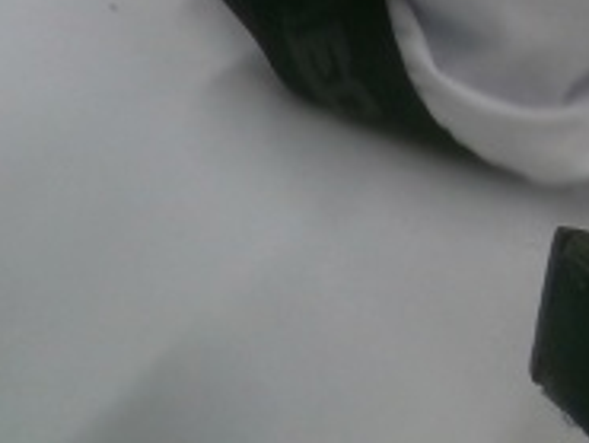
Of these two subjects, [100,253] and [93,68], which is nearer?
[100,253]

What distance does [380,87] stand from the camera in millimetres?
188

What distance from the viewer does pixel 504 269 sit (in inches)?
7.32

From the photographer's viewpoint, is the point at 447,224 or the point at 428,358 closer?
the point at 428,358

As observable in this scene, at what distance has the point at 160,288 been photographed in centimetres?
16.3

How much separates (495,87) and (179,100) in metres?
0.09

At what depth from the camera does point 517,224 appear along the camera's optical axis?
19.6 cm

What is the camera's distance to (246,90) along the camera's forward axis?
0.684 ft

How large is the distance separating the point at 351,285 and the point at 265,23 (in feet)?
0.24

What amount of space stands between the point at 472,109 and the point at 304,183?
45 millimetres

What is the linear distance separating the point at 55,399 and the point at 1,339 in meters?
0.02

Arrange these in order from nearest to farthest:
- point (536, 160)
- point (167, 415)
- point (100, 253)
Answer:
point (167, 415) < point (100, 253) < point (536, 160)

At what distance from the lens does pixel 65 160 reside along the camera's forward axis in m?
0.18

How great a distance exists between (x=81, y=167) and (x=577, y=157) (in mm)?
127

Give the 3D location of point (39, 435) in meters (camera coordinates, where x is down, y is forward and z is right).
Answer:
(0.045, 0.137, -0.053)

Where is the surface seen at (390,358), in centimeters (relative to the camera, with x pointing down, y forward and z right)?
(3.1, 16.4, 2.1)

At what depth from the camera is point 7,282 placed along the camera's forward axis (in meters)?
0.16

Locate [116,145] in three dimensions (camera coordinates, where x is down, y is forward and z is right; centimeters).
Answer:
(-2.1, 18.7, -5.0)

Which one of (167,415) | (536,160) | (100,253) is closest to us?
(167,415)

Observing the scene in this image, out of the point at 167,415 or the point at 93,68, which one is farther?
the point at 93,68

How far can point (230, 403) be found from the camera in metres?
0.15

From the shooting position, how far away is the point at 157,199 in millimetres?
179

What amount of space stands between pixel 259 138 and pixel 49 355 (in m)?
0.09
